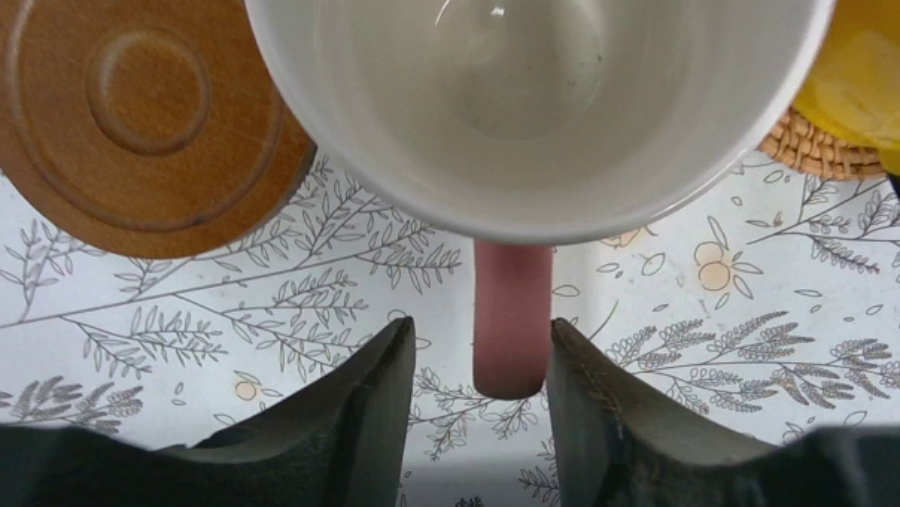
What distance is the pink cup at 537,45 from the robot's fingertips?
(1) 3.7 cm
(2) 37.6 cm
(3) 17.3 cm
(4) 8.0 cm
4
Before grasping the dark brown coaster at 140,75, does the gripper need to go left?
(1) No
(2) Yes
2
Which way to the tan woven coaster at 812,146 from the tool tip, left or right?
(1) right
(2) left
1
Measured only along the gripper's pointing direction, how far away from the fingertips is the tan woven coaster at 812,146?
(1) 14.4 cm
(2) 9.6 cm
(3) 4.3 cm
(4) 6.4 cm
4
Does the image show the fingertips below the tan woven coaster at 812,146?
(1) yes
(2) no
1
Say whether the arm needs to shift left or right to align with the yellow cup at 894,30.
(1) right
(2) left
1
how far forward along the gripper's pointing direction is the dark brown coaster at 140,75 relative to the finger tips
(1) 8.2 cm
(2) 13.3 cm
1
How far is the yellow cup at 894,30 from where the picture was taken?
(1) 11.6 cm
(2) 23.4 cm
1
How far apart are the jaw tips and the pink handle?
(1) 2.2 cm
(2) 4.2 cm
2
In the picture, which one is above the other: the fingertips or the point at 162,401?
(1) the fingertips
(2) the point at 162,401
1
